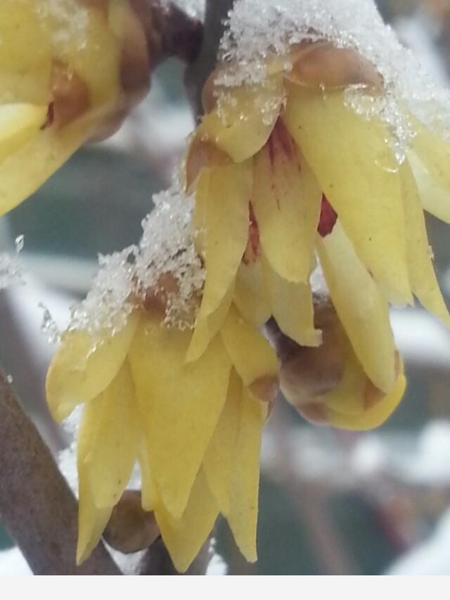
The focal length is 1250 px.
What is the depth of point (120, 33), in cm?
7.2
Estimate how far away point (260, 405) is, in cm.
7.7
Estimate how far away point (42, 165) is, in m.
0.071
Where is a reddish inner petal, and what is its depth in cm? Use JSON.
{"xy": [252, 238], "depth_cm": 7.4}
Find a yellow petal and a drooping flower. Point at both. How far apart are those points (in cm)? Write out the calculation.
Yellow petal: pixel (354, 181), depth ≈ 7.0 cm
Drooping flower: pixel (164, 402), depth ≈ 7.5 cm
Difference across the image ≈ 1.7 cm
Depth difference = 7.5 − 7.0 = 0.5 cm
Total distance = √(difference across the image² + depth difference²) = √(1.7² + 0.5²) = 1.8 cm
